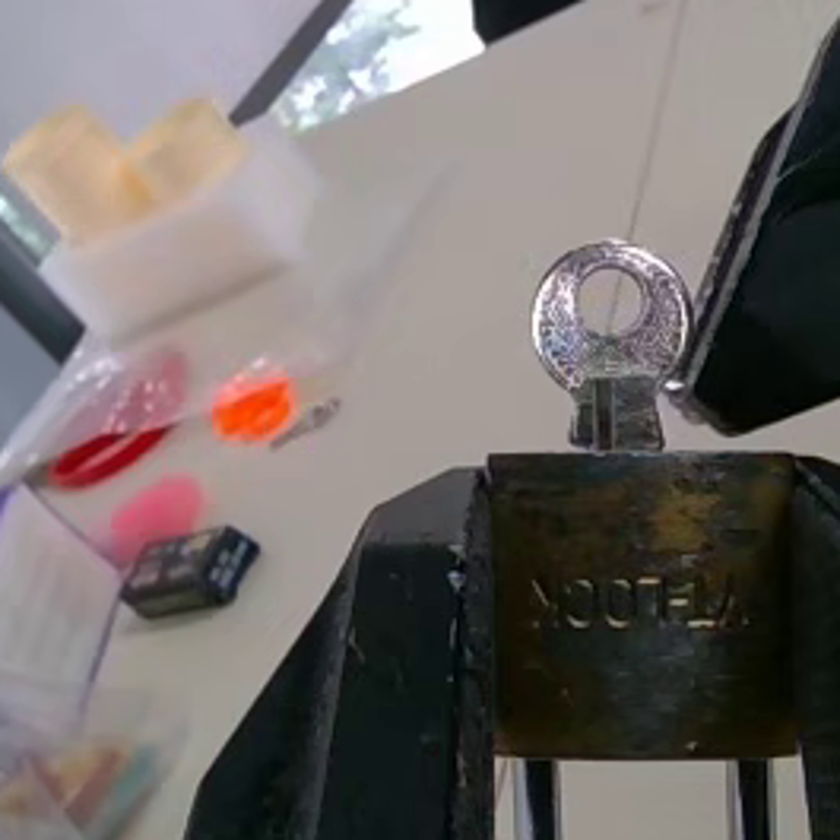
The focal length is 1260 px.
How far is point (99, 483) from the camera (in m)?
0.573
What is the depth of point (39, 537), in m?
0.416
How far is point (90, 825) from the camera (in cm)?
36.0
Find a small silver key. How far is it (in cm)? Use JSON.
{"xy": [613, 372], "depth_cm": 10.9}
